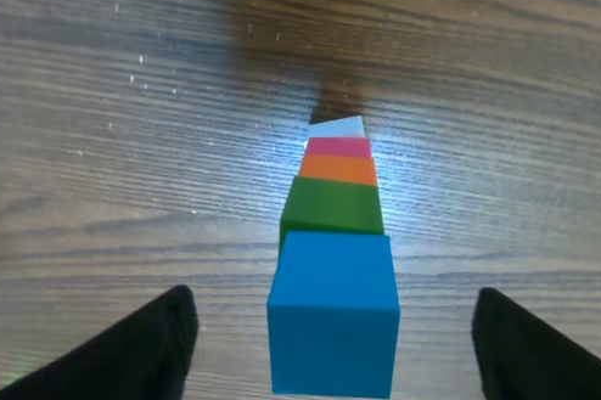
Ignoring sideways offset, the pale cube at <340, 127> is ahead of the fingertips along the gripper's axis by 0.106 m.
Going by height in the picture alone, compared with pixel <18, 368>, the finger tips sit higher.
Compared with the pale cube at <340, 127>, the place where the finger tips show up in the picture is lower.
